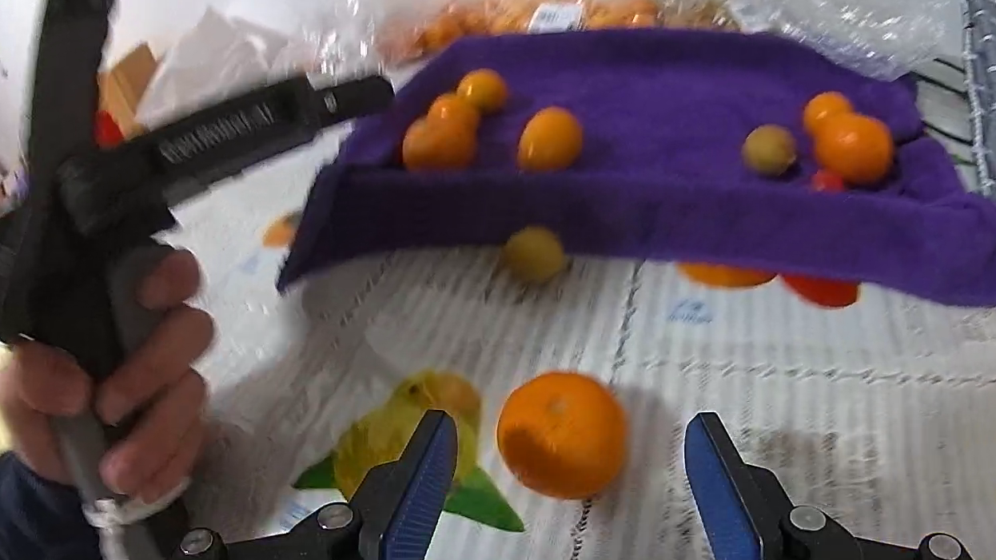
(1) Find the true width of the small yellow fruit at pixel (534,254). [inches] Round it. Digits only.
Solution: 1
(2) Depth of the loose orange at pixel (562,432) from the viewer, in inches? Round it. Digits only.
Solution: 5
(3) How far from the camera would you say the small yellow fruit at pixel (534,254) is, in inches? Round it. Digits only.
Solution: 8
